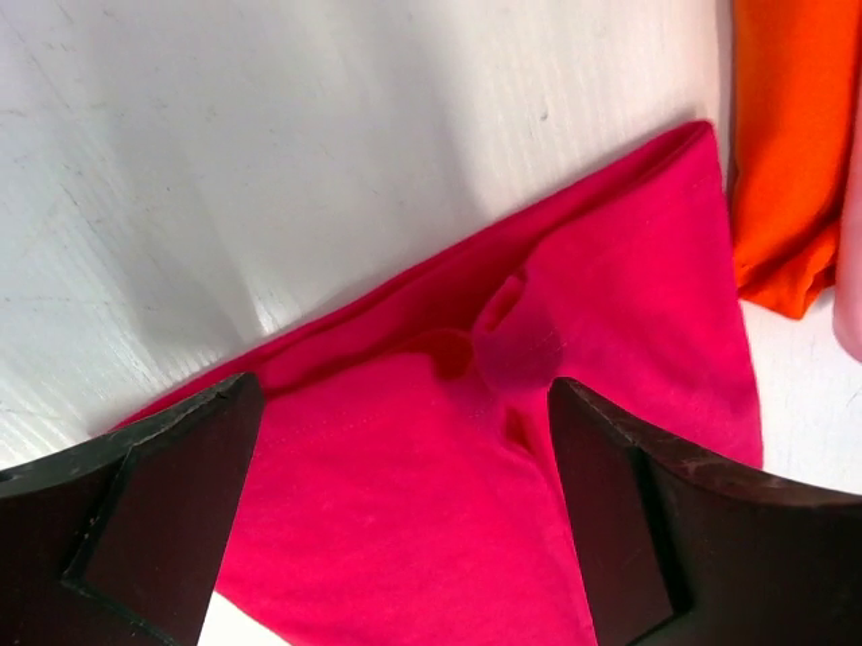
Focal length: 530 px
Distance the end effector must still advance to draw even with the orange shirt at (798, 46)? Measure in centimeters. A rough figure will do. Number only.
6
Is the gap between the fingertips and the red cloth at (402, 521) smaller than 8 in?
Yes.
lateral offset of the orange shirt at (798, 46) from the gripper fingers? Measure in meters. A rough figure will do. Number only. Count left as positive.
-0.10
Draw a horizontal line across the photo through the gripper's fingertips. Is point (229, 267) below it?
No.
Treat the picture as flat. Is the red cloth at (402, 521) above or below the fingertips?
Below.
